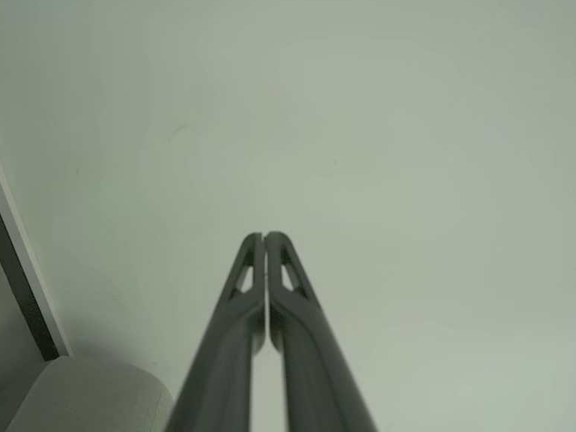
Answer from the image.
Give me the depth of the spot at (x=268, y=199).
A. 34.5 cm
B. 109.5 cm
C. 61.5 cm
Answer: C
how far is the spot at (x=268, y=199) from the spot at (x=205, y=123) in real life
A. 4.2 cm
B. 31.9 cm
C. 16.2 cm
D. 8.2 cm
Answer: C
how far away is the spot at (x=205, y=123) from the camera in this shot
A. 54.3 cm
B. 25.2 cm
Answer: A
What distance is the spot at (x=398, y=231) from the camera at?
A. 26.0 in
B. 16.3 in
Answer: A
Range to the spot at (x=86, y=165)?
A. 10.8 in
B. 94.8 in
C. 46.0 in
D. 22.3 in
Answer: D
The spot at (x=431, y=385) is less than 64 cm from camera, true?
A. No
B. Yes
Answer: A
